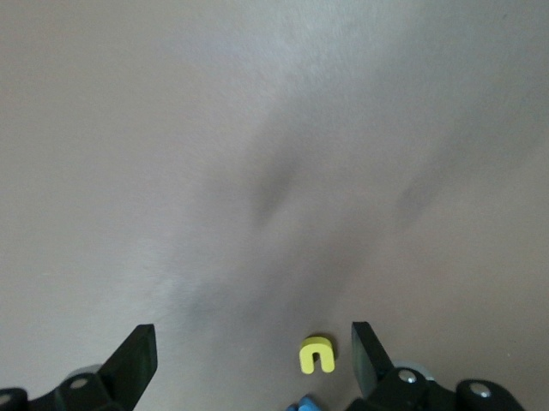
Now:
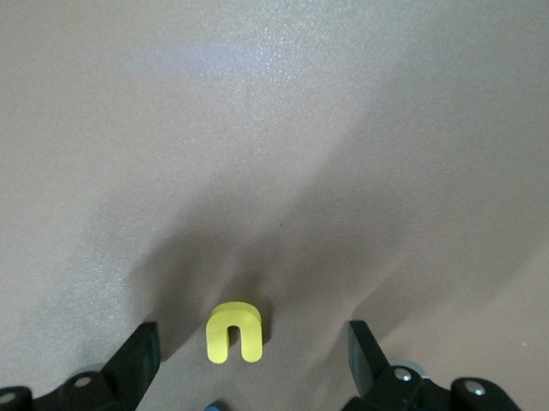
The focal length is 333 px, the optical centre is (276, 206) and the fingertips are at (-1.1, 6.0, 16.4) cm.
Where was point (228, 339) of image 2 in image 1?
[313, 359]
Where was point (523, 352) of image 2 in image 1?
[508, 360]
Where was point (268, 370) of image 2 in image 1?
[338, 376]
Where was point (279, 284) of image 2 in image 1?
[340, 325]
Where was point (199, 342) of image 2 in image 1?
[295, 361]
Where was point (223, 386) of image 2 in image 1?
[312, 386]
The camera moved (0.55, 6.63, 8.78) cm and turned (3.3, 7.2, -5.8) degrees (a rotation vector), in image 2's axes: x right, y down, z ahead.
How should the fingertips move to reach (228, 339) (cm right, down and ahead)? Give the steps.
Same point in image 1: (313, 359)
Lens distortion: small
With the camera's turn undone = (313, 359) rotated by (-3.3, -7.2, 5.8) degrees = (255, 383)
Shift in y = 383 − 339 = 44 px
Pixels from centre = 383 − 206 = 177 px
Depth = (focal length × move down − pixels from centre × move ahead) ÷ shift = (333 × 6.63 − 177 × 8.78) ÷ 44 = (2207.79 − 1554.06) ÷ 44 = 653.73 ÷ 44 = 14.9 cm
Right of the camera = (x − centre x) × depth ÷ focal length = (228 − 276) × 14.9 ÷ 333 = -2.1 cm
Down from the camera = (y − centre y) × depth ÷ focal length = (339 − 206) × 14.9 ÷ 333 = 6.0 cm
From the fingertips = (right, down, depth) − fingertips = (-2.1, 6.0, 14.9) − (-1.1, 6.0, 16.4) = (-1.0, 0.0, -1.5) cm
Between the fingers? yes
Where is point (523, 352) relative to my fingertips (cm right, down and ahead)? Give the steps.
Same point in image 1: (508, 360)
Lens distortion: small
With the camera's turn undone = (508, 360) rotated by (-3.3, -7.2, 5.8) degrees = (440, 392)
Shift in x = 440 − 523 = -83 px
Pixels from centre = 440 − 276 = 164 px
Depth = (focal length × move right − pixels from centre × move ahead) ÷ shift = (333 × 0.55 − 164 × 8.78) ÷ (-83) = (183.15 − 1439.92) ÷ (-83) = -1256.77 ÷ (-83) = 15.1 cm
Right of the camera = (x − centre x) × depth ÷ focal length = (523 − 276) × 15.1 ÷ 333 = 11.2 cm
Down from the camera = (y − centre y) × depth ÷ focal length = (352 − 206) × 15.1 ÷ 333 = 6.6 cm
From the fingertips = (right, down, depth) − fingertips = (11.2, 6.6, 15.1) − (-1.1, 6.0, 16.4) = (12.3, 0.6, -1.3) cm
Between the fingers? no
